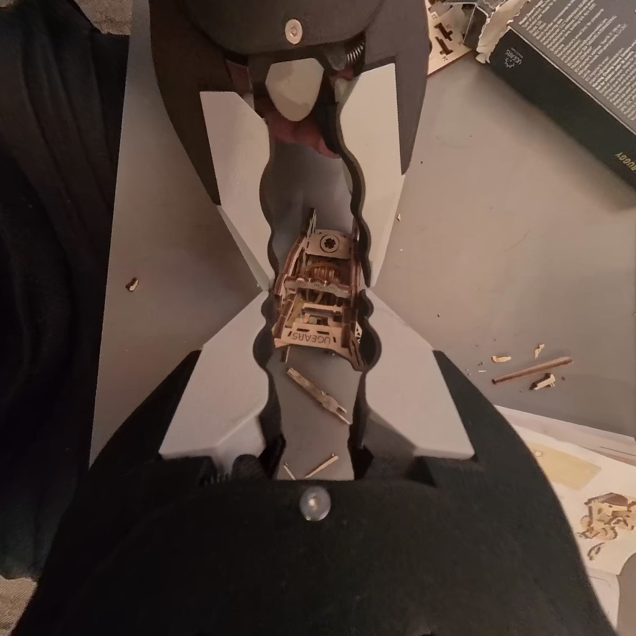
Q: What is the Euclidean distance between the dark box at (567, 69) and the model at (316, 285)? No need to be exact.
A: 216 mm
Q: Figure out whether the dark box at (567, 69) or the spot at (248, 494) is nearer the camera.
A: the spot at (248, 494)
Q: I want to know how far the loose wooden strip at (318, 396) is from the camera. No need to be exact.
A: 187 mm
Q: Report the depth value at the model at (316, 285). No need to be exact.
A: 149 mm
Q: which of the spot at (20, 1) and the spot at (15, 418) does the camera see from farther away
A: the spot at (20, 1)
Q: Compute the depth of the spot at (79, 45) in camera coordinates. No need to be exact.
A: 214 mm
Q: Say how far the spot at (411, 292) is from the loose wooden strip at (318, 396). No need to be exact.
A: 100 mm
